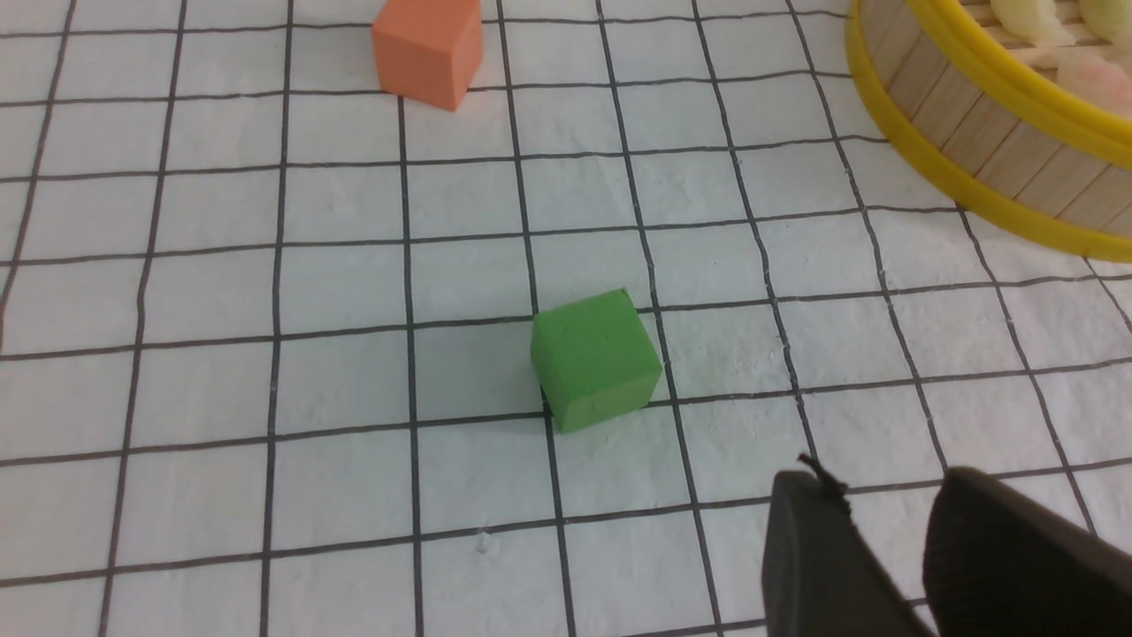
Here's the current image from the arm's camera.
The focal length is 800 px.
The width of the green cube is 4.4 centimetres.
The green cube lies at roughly 27.0 centimetres from the camera.
